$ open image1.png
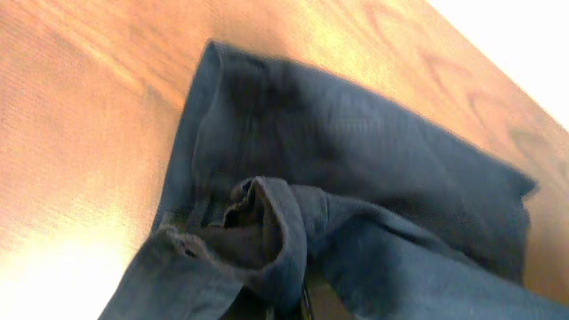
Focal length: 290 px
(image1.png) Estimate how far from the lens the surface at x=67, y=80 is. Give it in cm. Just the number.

22

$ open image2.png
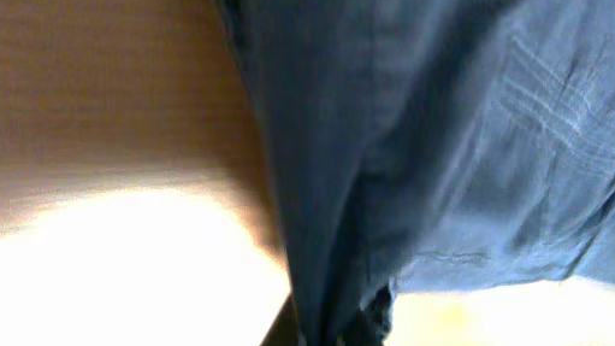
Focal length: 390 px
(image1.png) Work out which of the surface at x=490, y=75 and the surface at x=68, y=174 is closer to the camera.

surface at x=68, y=174

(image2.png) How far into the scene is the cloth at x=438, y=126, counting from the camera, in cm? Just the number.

15

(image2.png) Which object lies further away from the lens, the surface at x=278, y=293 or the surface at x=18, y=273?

surface at x=278, y=293

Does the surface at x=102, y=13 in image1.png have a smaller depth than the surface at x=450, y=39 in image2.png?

no

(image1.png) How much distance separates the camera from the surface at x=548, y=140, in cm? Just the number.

50

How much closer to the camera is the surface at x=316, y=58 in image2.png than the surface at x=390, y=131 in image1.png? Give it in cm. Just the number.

22

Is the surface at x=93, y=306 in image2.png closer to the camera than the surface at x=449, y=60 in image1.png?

yes

